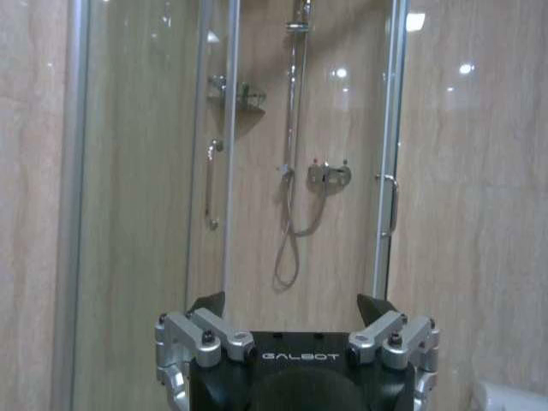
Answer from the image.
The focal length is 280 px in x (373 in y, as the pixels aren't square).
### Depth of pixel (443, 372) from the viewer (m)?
About 1.150 m.

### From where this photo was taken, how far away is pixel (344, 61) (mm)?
About 1365 mm.

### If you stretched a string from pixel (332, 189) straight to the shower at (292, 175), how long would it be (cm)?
About 20.9 cm.

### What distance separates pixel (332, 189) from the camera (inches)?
About 53.7 in.

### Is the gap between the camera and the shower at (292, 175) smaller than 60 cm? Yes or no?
No.

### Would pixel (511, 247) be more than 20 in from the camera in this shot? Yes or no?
Yes.

